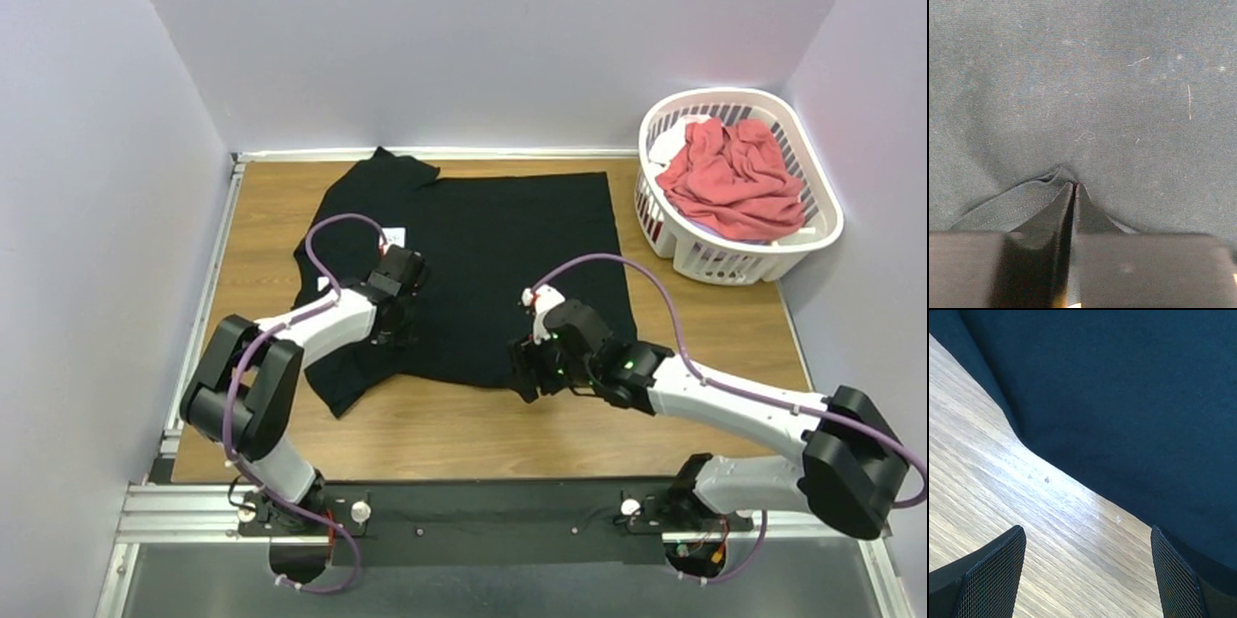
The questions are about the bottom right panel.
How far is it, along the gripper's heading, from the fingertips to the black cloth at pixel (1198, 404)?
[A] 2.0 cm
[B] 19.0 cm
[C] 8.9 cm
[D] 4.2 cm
[C]

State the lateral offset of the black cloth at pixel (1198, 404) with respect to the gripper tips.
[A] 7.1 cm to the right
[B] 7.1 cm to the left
[A]

